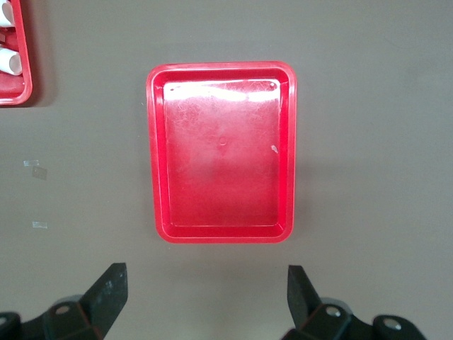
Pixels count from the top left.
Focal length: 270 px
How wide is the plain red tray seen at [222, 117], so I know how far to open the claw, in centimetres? 26.2 cm
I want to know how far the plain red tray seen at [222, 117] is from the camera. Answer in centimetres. 51.4 cm
